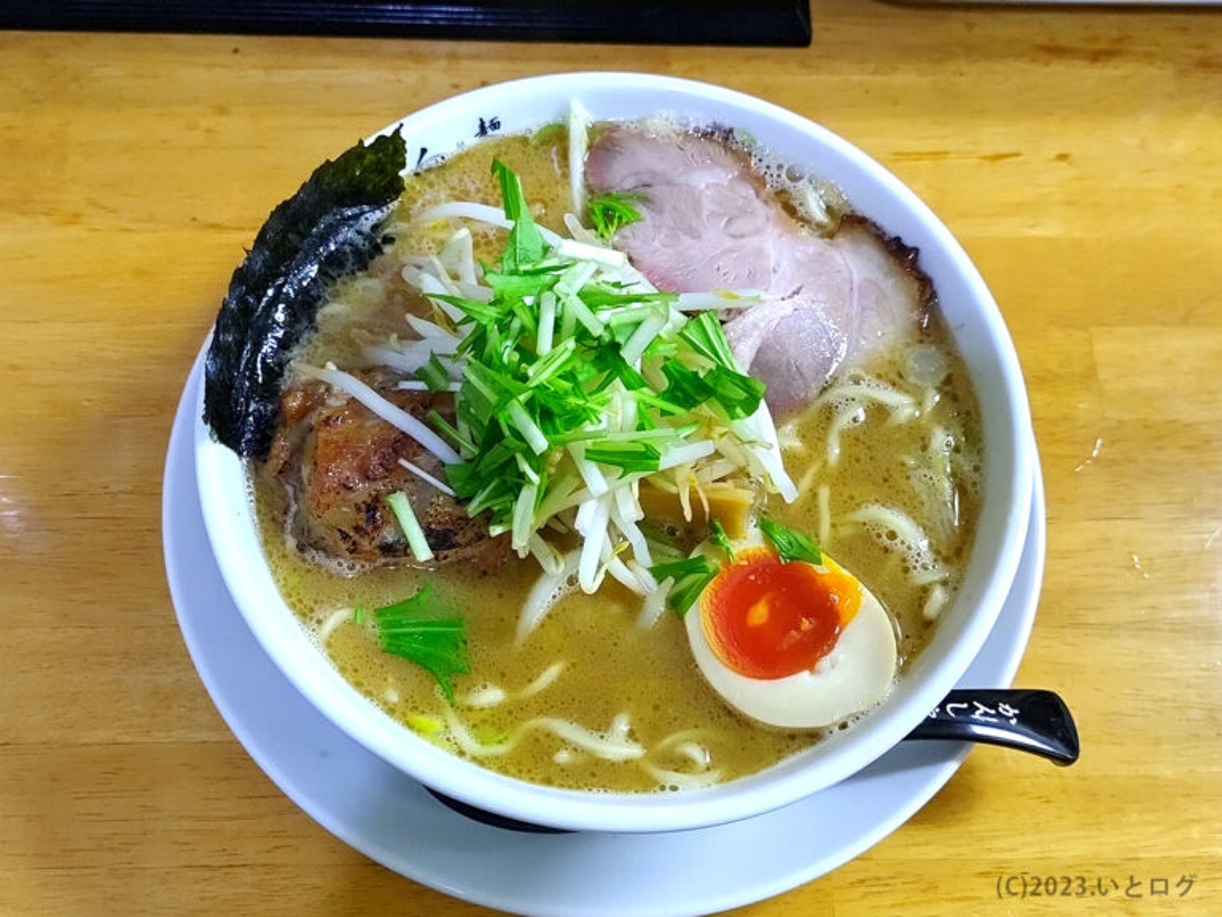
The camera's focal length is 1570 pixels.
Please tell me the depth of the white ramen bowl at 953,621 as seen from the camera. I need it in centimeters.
about 40.0cm
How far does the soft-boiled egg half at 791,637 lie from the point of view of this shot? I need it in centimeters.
about 40.4cm
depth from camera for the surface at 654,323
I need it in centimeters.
about 40.8cm
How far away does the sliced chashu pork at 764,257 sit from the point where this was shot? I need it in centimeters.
about 45.6cm
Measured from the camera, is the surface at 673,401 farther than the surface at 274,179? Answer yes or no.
no
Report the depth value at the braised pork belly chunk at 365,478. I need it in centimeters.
about 40.4cm
